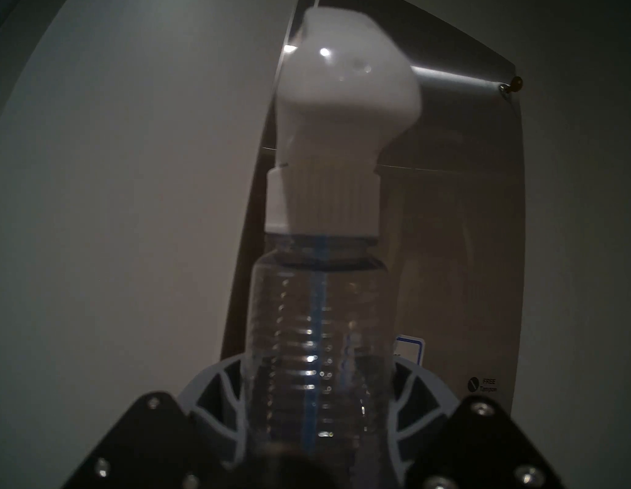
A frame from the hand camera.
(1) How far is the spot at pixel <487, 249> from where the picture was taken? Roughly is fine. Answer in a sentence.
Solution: I'd say 0.32m.
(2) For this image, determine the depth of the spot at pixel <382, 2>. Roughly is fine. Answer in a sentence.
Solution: It's roughly 0.33m from the lens.
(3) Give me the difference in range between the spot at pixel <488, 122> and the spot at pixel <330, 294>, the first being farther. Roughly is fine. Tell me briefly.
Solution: About 0.27m further away.
